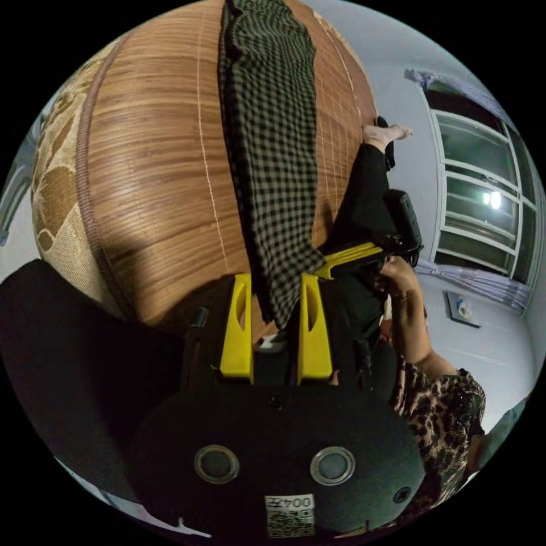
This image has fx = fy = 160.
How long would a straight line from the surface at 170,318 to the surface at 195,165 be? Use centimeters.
14.7
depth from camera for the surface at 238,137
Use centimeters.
12.1
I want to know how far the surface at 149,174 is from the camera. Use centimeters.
8.9
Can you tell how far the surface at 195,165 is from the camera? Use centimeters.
11.6
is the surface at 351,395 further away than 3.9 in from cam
No
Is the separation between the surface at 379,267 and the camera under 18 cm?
No
